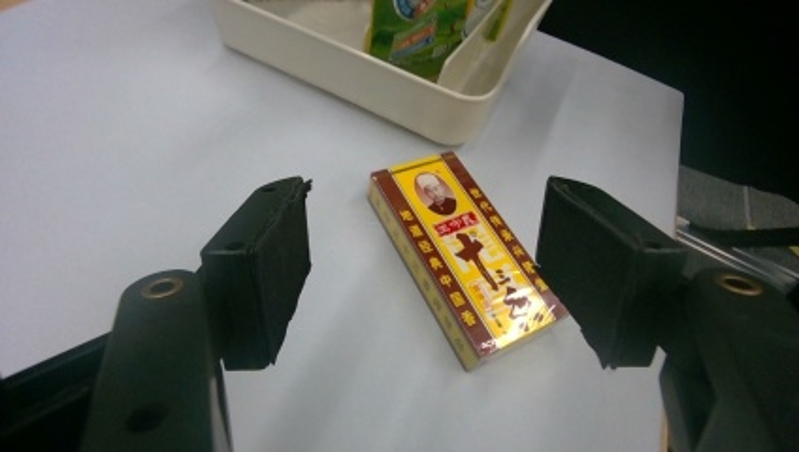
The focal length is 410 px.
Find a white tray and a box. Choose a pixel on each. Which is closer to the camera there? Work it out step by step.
White tray: at (300, 34), depth ≈ 26.8 cm
Box: at (494, 306), depth ≈ 20.4 cm
Comparison: 20.4 < 26.8
Closer to the camera: box
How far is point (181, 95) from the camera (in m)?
0.283
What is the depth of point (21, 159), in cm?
23.2
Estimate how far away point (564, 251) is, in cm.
9.7
